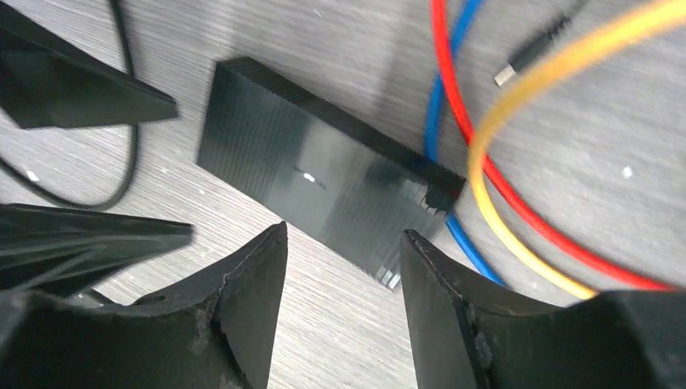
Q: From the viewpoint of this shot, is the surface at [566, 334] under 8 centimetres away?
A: yes
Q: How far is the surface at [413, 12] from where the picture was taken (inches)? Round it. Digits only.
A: 7
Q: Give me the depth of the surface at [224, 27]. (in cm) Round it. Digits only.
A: 21
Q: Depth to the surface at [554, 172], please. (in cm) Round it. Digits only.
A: 17
